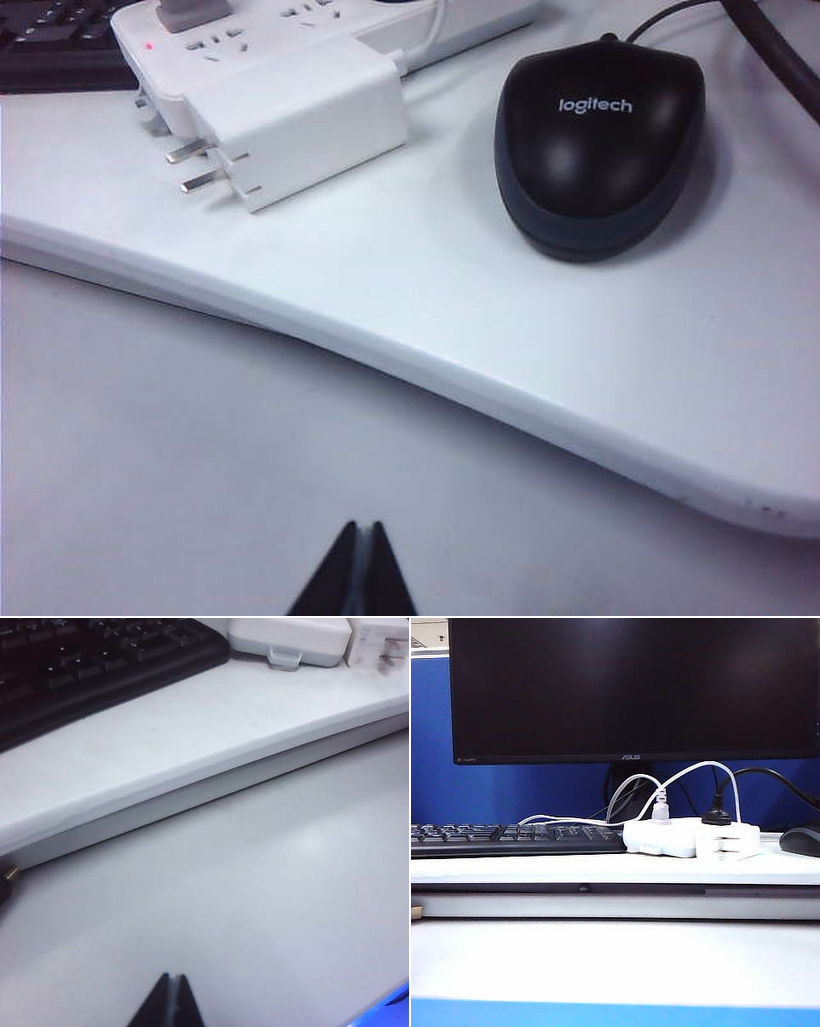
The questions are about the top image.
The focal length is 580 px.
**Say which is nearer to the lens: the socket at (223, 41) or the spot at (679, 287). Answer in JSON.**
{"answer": "spot at (679, 287)"}

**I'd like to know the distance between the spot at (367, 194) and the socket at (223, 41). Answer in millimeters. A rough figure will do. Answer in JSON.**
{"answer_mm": 95}

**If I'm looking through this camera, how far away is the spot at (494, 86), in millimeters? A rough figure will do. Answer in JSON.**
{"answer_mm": 252}

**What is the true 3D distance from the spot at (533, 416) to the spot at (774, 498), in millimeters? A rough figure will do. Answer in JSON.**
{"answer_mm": 53}

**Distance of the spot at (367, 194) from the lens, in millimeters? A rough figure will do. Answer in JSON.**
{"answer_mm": 211}

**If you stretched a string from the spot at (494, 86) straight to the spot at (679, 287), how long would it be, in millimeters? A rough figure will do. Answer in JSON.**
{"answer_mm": 132}

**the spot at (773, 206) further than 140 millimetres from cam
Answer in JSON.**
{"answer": true}

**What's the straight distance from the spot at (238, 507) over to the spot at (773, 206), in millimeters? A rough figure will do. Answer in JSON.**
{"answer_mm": 192}

